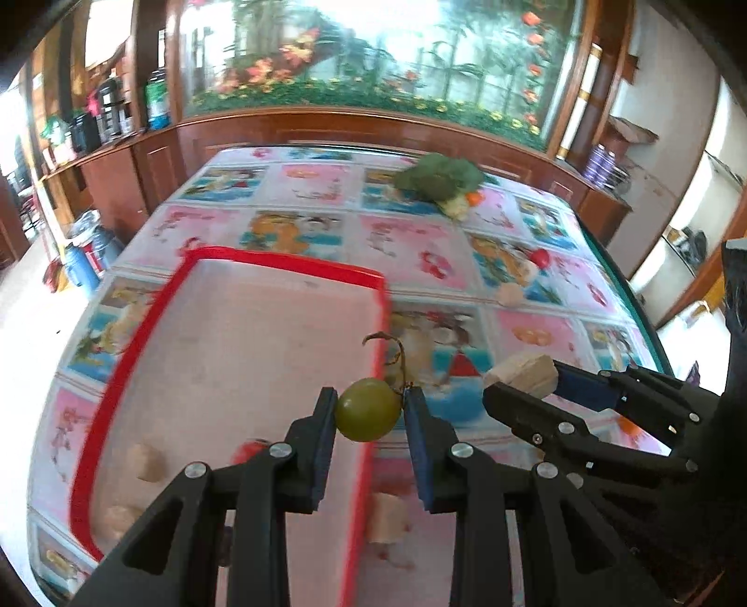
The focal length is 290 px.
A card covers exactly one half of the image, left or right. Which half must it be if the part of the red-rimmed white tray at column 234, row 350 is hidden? left
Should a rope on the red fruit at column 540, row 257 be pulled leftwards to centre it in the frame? yes
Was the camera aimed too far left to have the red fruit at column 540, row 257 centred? yes
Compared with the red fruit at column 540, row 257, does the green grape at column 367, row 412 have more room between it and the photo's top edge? yes
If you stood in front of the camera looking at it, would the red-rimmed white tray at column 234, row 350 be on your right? yes
